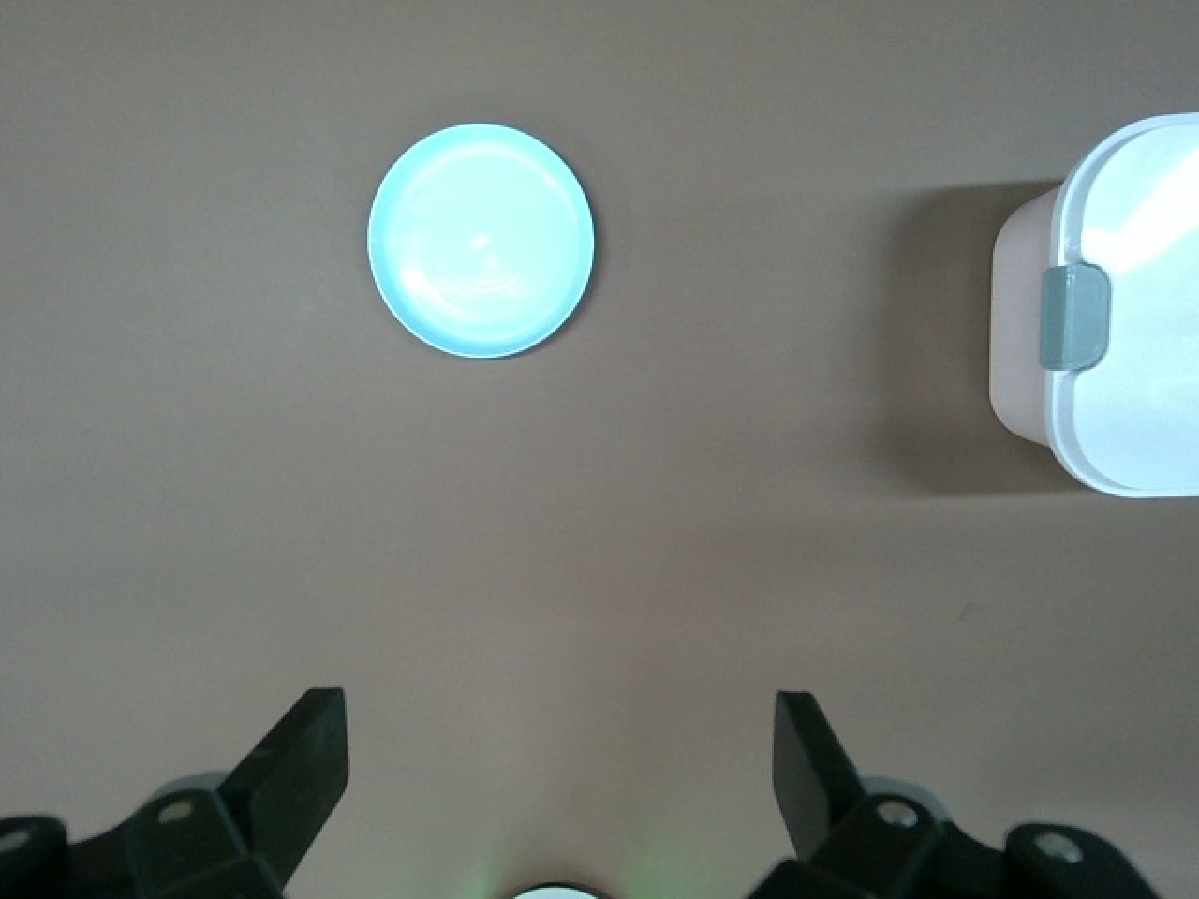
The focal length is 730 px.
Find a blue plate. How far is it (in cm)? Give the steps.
Pixel: (480, 233)
Edge pixels: (480, 124), (480, 356)
Size in pixels = 356 - 124 = 232 px
Real size: about 18.5 cm
Distance from the camera = focal length * real size / size in pixels = 730 * 18.5 / 232 = 58.2 cm
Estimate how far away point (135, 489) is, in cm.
64.5
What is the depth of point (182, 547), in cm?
65.3
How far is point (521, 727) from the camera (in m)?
0.672
